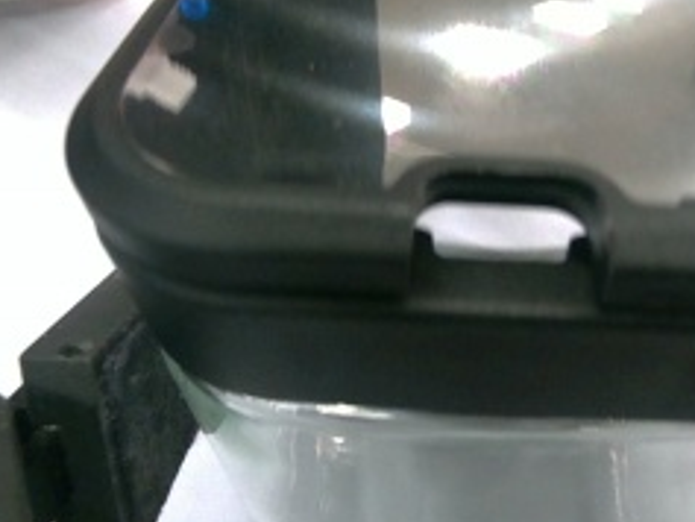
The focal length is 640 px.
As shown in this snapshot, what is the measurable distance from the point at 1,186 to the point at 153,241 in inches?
6.47

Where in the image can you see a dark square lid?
(502,101)

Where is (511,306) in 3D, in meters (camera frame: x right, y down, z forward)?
(0.015, 0.004, 0.055)

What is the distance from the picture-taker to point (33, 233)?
184 mm

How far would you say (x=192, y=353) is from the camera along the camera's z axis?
0.064 m

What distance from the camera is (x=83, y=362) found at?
0.230ft

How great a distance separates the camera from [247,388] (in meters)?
0.066

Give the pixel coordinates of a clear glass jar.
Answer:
(488, 482)

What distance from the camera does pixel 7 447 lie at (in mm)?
65

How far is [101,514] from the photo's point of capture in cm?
7.6

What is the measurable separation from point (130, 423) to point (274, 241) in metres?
0.036

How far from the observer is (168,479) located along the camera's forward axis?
8.6 centimetres

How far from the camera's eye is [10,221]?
18.8 cm

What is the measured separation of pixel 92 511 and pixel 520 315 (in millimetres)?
54

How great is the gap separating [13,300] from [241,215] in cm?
14.1

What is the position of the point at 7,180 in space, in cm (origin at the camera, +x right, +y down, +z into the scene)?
(-9.9, -2.4, 19.7)
